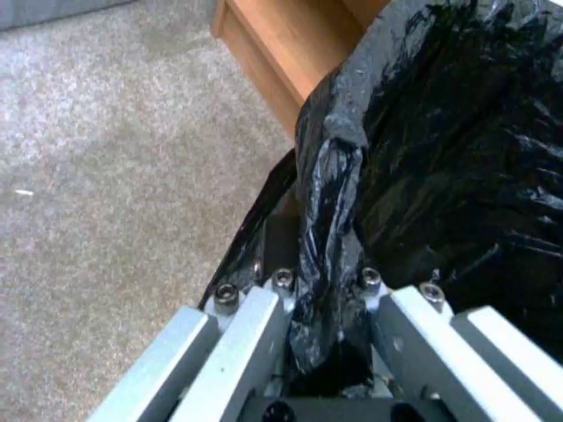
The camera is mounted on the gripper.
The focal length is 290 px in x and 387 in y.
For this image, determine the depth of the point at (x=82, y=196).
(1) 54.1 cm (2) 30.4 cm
(2) 30.4 cm
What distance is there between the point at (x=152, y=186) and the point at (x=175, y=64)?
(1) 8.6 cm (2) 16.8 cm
(2) 16.8 cm
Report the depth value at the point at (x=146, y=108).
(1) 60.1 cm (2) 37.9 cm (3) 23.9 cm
(2) 37.9 cm
